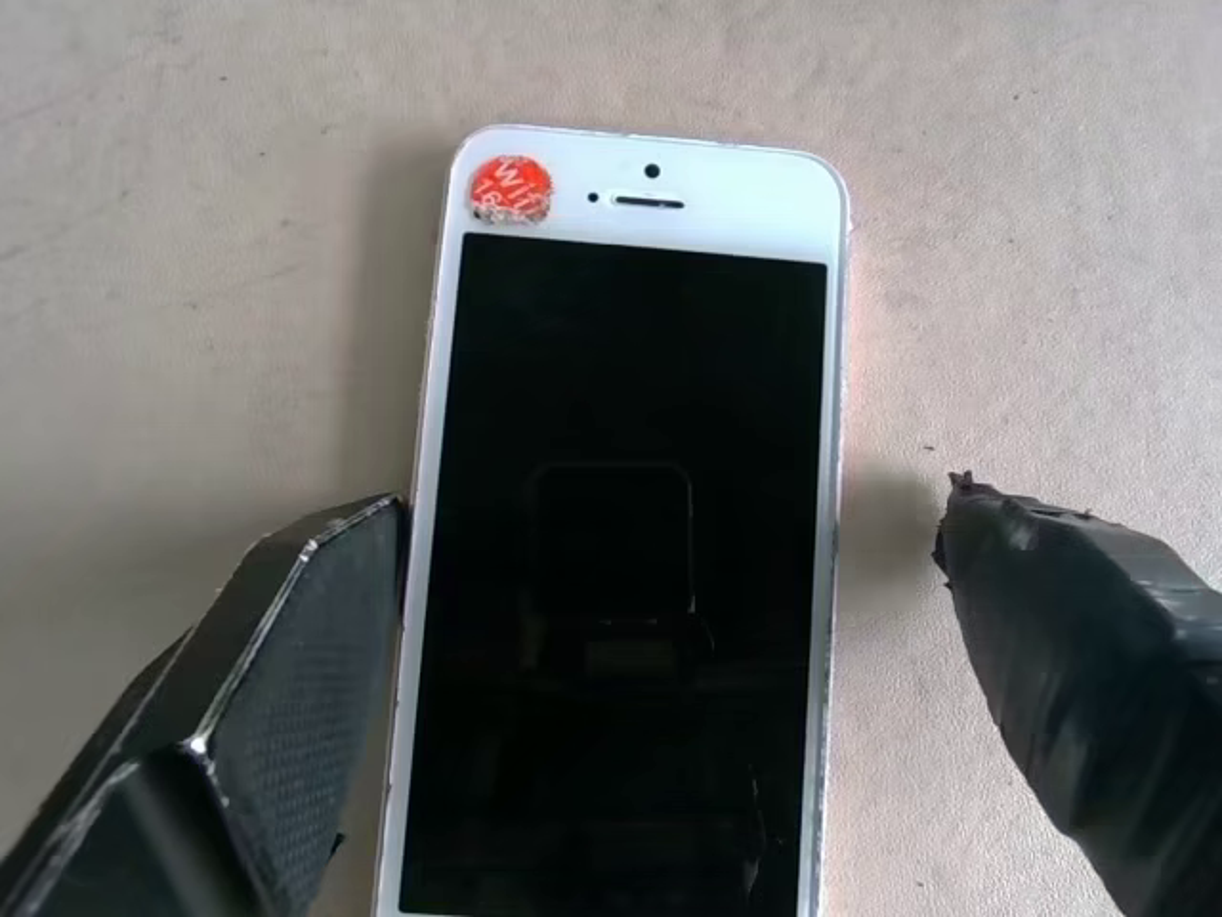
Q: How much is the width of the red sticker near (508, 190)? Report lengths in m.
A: roughly 0.012 metres
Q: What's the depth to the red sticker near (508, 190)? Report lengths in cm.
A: 10.5 centimetres or so.
